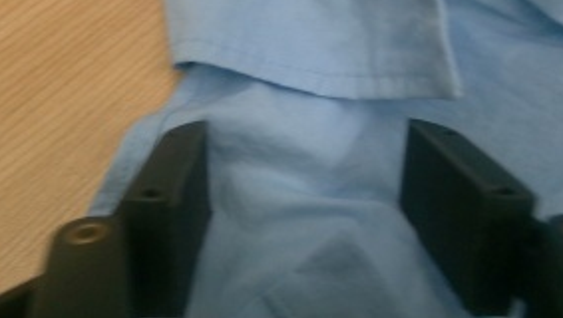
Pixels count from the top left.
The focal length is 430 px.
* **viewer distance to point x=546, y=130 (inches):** 4.0
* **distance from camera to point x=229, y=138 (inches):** 3.7
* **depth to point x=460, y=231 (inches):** 3.0
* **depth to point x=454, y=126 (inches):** 4.0
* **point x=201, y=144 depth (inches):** 3.4
